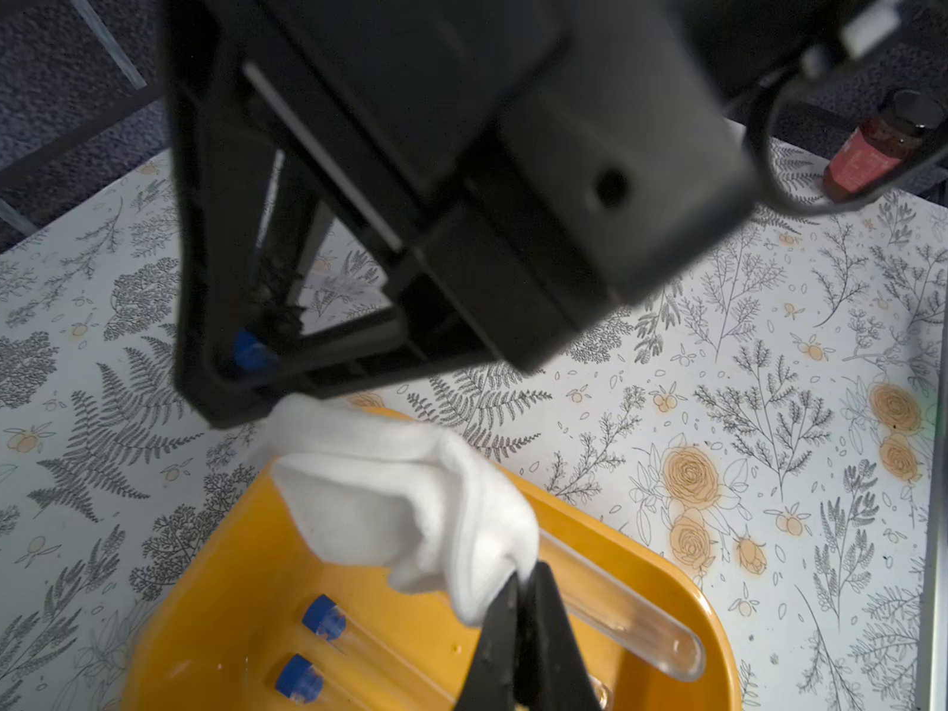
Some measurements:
Hey, is the hand aimed at the white cloth seen at column 388, row 487 to within about 1.6 cm?
no

Report the depth value at the white cloth seen at column 388, row 487. (in cm) Round it.
Seen from the camera, the white cloth seen at column 388, row 487 lies at a depth of 9 cm.

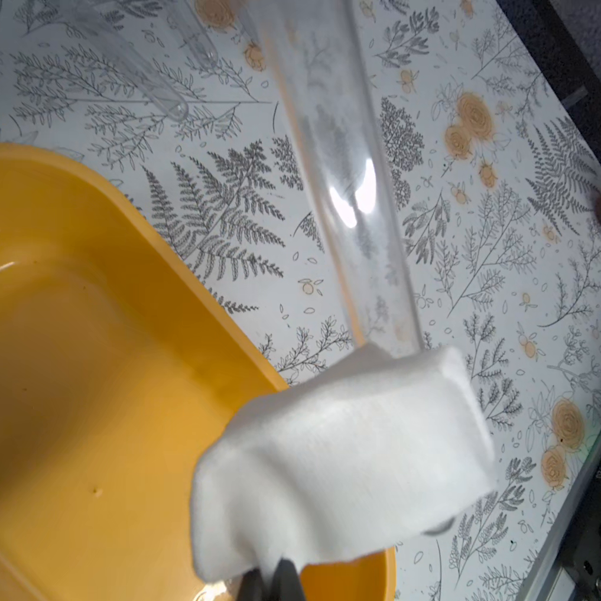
Hey, is the hand aimed at the folded white cloth seen at column 343, row 465 to within about 1.7 cm?
no

Report the depth value at the folded white cloth seen at column 343, row 465. (in cm) Round it.
Seen from the camera, the folded white cloth seen at column 343, row 465 lies at a depth of 9 cm.

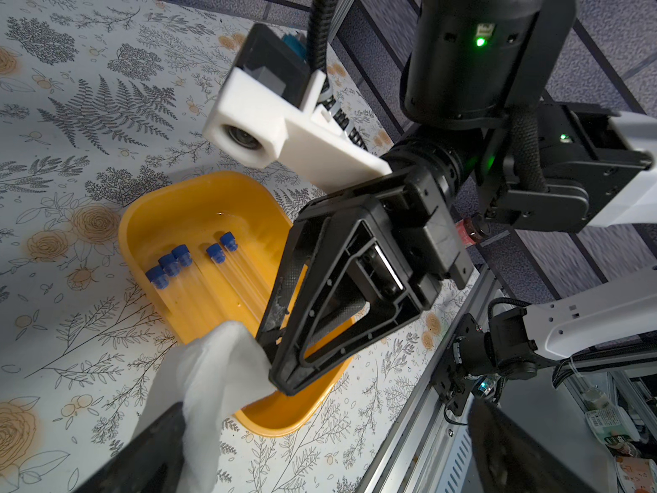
Report the depth value at the yellow tray seen at column 129, row 236. (in cm) Round it.
Seen from the camera, the yellow tray seen at column 129, row 236 lies at a depth of 25 cm.

